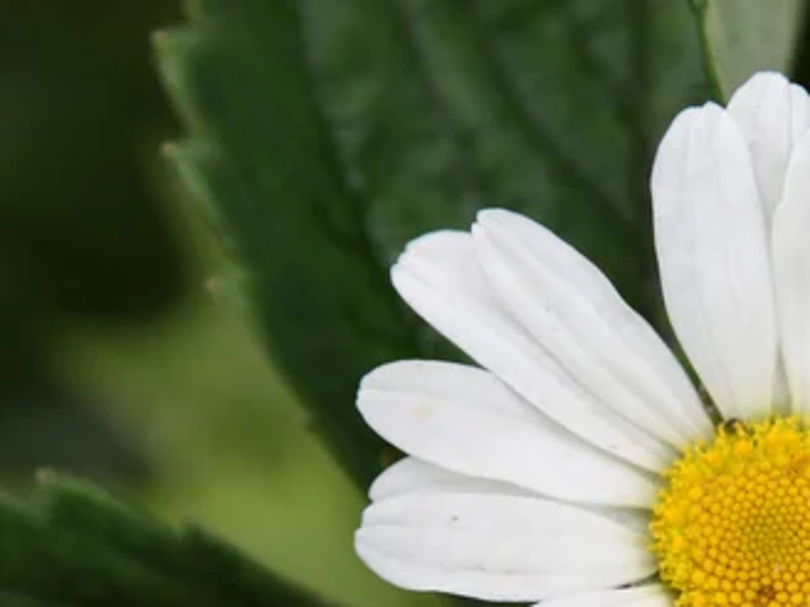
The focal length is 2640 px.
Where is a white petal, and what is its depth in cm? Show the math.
Pixel: (717, 260)
Edges: (692, 109), (744, 418)
Size in pixels = sqrt((744 - 692)**2 + (418 - 109)**2) = 313 px
Physical size ~ 1.9 cm
Depth = focal length * physical size / size in pixels = 2640 * 1.9 / 313 = 16.0 cm
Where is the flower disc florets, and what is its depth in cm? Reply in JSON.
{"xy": [774, 536], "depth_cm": 16.1}
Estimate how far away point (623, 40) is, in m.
0.18
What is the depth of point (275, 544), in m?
0.23
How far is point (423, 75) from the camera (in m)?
0.18
